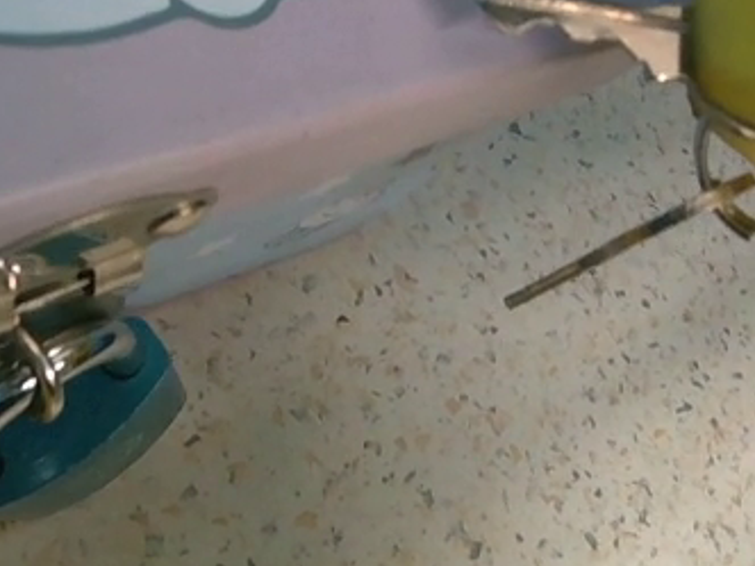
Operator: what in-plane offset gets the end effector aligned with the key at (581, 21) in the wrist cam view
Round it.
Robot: Right 2 cm, up 5 cm.
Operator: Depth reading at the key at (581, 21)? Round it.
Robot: 7 cm.
